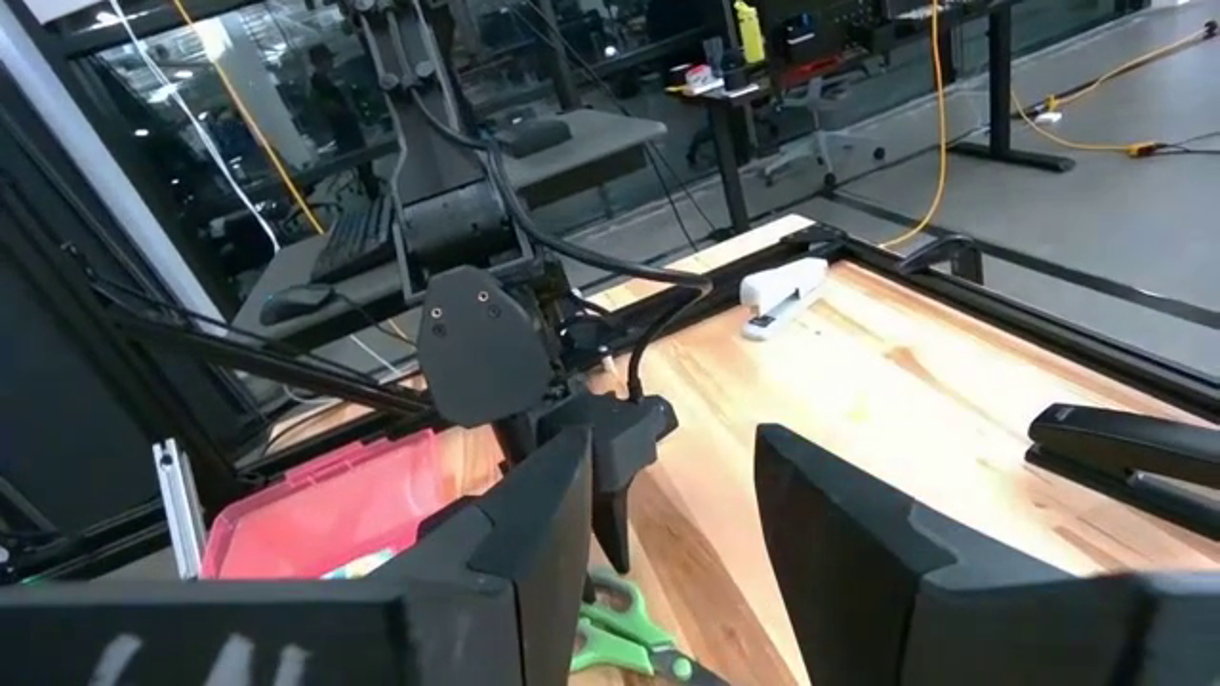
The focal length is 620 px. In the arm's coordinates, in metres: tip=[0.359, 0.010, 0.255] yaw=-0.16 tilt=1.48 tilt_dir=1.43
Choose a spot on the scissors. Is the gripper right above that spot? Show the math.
Scissors: at (624, 641)
Spot straight below the gripper: below the image
Error right in the image ≈ -0.086 m
Error up in the image ≈ 0.169 m
Image right, in the arm's axes = (cos(yaw), sin(yaw)) = (cos(-0.16), sin(-0.16)) = (0.987, -0.159)
Image up, in the arm's axes = (-sin(yaw), cos(yaw)) = (0.159, 0.987)
Move = error right × image right + error up × image up = -0.086 × (0.987, -0.159) + 0.169 × (0.159, 0.987) = (-0.058, 0.180) m
Goal = tip + move = (0.359, 0.010) + (-0.058, 0.180) = (0.301, 0.190) m
Length of the move = √((-0.058)² + 0.180²) = 0.189 m
Lined up (within 0.02 m)? 0.189 ≥ 0.02, so no
